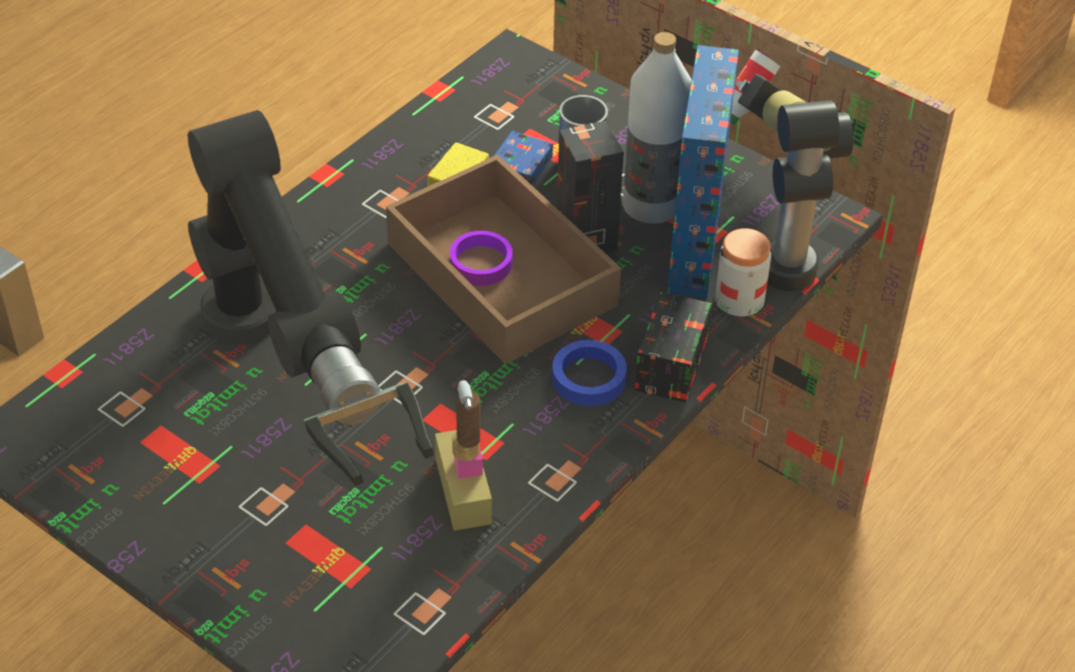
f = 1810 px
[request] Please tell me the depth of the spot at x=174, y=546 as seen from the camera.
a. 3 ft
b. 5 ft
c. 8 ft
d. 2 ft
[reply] c.
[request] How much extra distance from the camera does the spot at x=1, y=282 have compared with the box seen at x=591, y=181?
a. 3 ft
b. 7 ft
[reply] a.
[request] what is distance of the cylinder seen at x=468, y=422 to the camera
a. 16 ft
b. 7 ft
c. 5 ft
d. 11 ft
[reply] b.
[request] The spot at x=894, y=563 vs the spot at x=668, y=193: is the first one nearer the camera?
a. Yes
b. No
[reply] b.
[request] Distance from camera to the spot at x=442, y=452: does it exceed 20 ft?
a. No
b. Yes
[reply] a.
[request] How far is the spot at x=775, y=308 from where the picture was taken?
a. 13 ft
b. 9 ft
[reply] b.
